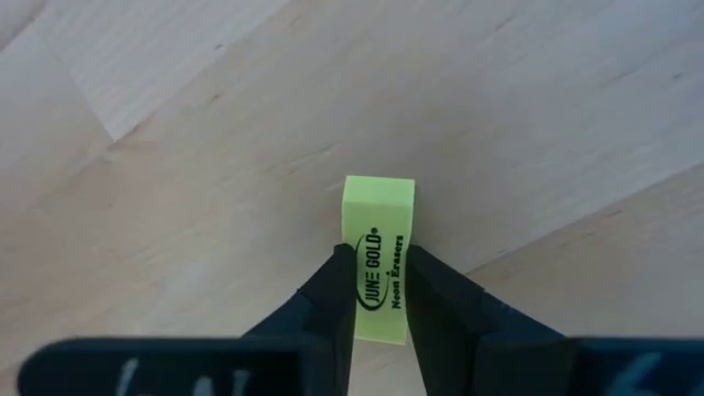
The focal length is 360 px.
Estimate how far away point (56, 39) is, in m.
0.12
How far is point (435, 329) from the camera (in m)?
0.07
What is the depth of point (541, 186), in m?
0.10
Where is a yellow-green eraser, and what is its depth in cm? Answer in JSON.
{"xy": [378, 224], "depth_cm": 10.1}
